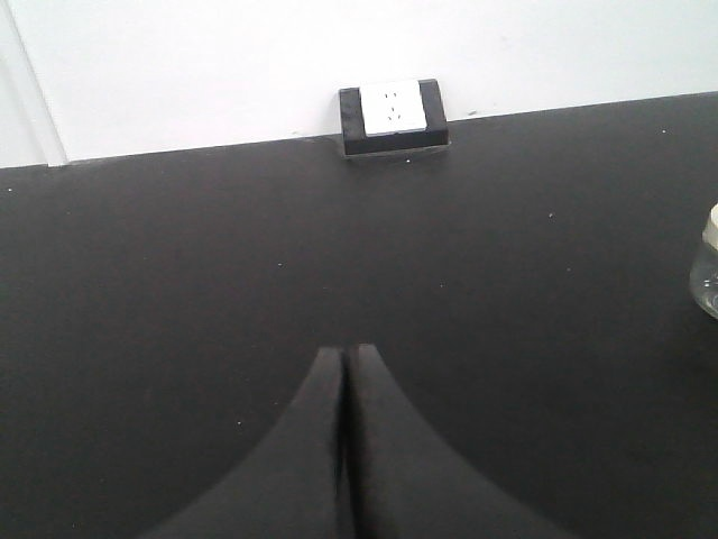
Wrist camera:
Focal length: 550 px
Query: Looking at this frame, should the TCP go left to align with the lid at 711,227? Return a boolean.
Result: false
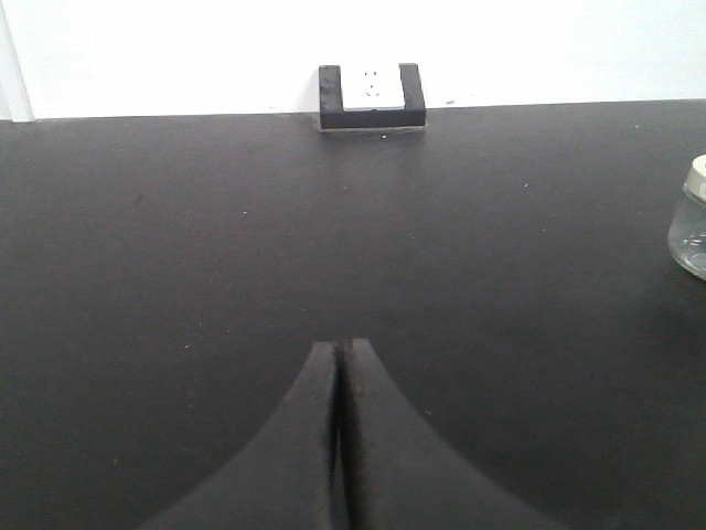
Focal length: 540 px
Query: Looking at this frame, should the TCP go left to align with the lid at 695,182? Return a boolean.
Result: false
